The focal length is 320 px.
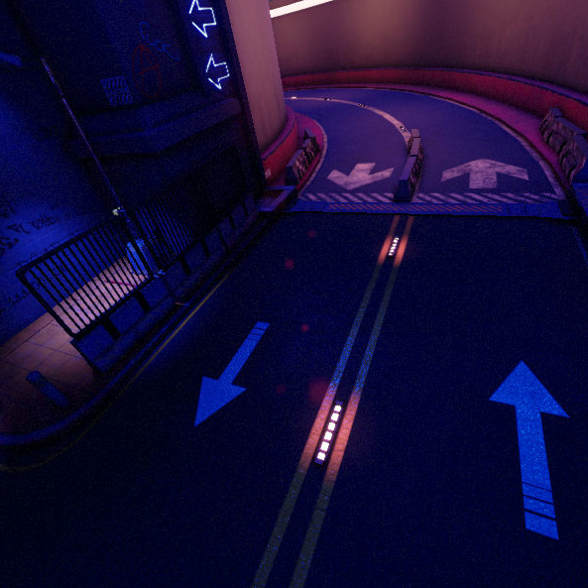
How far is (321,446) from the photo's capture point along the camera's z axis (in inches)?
211

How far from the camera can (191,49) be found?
386 inches

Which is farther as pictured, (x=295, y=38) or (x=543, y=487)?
(x=295, y=38)

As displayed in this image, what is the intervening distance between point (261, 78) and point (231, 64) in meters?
4.30

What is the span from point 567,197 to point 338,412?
10552 mm

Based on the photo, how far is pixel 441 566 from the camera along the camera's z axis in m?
3.94

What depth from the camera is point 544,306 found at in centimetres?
692

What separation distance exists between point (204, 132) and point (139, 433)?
9.05 m

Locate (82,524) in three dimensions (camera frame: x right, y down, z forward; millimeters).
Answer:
(-3416, 3732, 5115)

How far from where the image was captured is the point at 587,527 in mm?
3981

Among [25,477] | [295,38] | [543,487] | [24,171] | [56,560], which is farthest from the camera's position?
[295,38]

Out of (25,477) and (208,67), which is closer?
(25,477)

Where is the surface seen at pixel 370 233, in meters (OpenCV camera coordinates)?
(2.58, -2.02, 10.66)

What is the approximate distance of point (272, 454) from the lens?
544 cm

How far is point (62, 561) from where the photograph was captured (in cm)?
475

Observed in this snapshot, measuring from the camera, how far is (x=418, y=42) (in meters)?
28.8

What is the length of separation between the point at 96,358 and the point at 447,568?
754 centimetres

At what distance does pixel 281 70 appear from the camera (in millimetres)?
45397

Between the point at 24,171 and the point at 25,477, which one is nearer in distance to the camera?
the point at 25,477

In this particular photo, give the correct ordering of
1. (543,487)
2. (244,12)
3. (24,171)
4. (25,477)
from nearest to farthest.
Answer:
(543,487) < (25,477) < (24,171) < (244,12)

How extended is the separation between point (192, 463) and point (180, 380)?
2015 millimetres

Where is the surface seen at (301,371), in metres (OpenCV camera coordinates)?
(0.18, 1.65, 6.72)

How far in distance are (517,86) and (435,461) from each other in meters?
22.8
